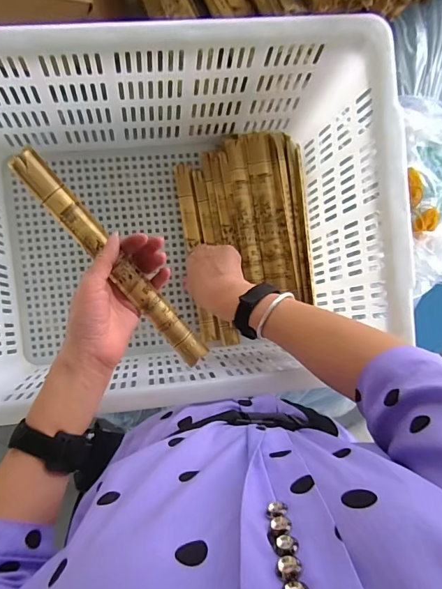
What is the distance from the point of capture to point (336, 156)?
58.3 cm

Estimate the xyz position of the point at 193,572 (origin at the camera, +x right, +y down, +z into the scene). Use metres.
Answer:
(-0.013, 0.136, 0.181)

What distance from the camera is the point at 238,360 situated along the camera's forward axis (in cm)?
53.3

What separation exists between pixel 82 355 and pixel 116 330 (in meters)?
0.044

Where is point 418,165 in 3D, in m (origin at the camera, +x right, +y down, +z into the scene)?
(0.306, -0.195, 0.697)

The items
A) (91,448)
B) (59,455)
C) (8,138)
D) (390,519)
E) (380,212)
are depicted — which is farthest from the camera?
(8,138)

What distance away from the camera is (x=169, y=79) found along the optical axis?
521 mm

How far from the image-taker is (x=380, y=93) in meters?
0.507

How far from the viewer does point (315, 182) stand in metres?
0.630

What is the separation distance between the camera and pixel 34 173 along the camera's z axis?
1.240 ft

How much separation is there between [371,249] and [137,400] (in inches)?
13.25

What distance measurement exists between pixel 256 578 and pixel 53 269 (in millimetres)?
533

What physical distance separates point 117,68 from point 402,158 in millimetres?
338

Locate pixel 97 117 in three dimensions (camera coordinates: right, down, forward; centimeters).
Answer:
(-16.5, -22.9, 56.5)

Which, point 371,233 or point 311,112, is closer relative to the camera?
point 371,233

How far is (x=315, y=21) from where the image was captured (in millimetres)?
487

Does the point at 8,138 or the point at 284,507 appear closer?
the point at 284,507

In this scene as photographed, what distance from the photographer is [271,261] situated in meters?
0.622

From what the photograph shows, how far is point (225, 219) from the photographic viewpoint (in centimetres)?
63.2

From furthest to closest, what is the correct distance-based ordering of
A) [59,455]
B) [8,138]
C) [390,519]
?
[8,138], [59,455], [390,519]

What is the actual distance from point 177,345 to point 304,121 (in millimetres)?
388

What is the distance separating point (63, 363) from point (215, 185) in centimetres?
37.8

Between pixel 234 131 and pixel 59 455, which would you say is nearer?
pixel 59 455
